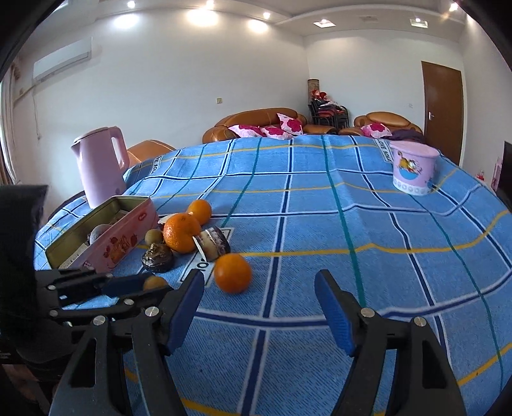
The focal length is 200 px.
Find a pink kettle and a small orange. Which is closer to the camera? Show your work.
Pink kettle: pixel (100, 169), depth ≈ 39.2 cm
Small orange: pixel (232, 269), depth ≈ 16.0 cm
Compare the depths: 16.0 < 39.2
Answer: small orange
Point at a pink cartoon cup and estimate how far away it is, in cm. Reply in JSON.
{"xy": [413, 159], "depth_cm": 24.4}
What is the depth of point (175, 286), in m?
0.179
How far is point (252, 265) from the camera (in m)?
0.196
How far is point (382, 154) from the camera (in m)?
0.366
